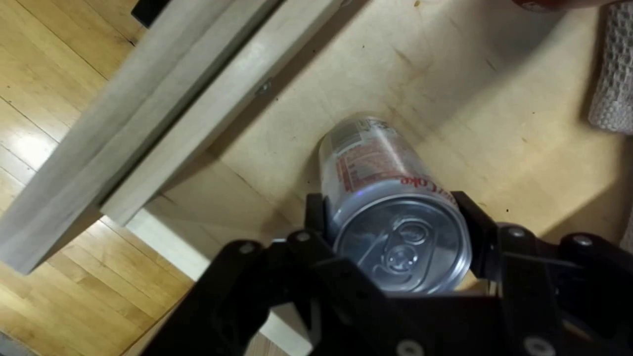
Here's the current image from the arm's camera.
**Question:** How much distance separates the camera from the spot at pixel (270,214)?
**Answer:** The distance between the lens and the spot at pixel (270,214) is 238mm.

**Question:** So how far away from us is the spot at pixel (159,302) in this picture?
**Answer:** The spot at pixel (159,302) sits 1225mm from the camera.

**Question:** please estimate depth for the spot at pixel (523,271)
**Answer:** Looking through the camera, the spot at pixel (523,271) is about 97mm away.

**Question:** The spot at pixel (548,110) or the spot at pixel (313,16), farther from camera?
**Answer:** Of the spot at pixel (548,110) and the spot at pixel (313,16), the one farther from the camera is the spot at pixel (548,110).

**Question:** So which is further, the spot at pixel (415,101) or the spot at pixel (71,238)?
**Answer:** In this photo, of the spot at pixel (415,101) and the spot at pixel (71,238), the more distant one is the spot at pixel (415,101).

